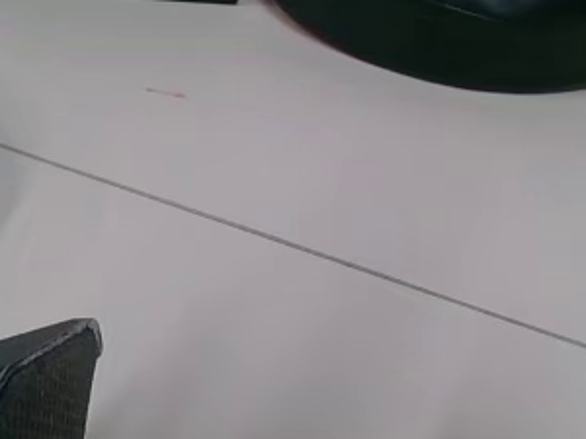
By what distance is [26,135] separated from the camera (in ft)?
0.862

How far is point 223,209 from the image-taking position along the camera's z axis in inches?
9.61

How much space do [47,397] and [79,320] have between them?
1.9 centimetres

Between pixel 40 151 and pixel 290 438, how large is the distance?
140mm

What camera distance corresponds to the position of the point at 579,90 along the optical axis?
35.0cm

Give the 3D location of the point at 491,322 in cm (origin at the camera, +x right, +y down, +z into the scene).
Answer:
(5.6, 2.9, 21.8)

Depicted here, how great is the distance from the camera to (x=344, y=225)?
0.803 feet

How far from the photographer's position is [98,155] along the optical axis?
0.259 m

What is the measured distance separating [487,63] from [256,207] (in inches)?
5.37

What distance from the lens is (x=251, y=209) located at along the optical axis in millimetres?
245

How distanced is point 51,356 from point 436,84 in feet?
0.918

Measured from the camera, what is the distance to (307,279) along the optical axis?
0.224m

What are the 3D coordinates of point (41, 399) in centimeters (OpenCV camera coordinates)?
(-2.6, 1.9, 7.8)

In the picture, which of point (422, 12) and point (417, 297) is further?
point (422, 12)

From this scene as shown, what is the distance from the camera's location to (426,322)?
0.704ft

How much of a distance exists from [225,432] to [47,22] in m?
0.233

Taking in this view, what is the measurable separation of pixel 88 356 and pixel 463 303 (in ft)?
0.486

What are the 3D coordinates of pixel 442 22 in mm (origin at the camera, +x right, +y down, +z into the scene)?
(60, -79, 323)

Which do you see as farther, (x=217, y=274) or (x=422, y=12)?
(x=422, y=12)

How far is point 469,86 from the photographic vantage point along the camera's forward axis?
33.6cm
